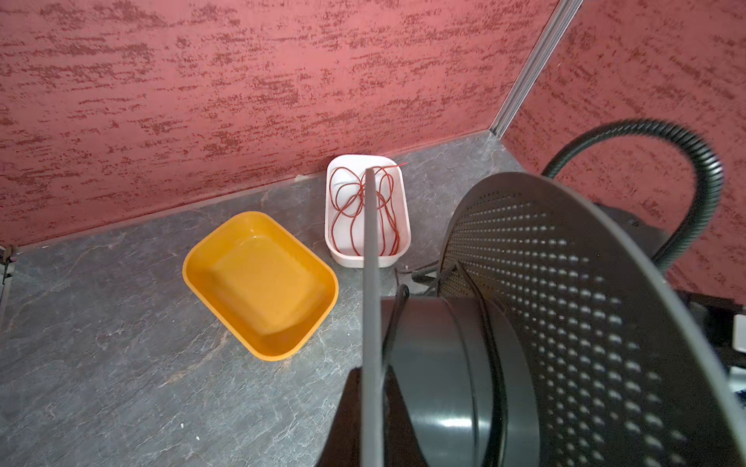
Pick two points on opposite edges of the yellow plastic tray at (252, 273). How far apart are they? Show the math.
Real size ≈ 24.4 cm
Edges: (212, 232), (313, 333)
Size in pixels = sqrt((313 - 212)^2 + (333 - 232)^2) = 143 px
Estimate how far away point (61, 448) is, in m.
0.35
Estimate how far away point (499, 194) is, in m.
0.12
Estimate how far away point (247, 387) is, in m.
0.41
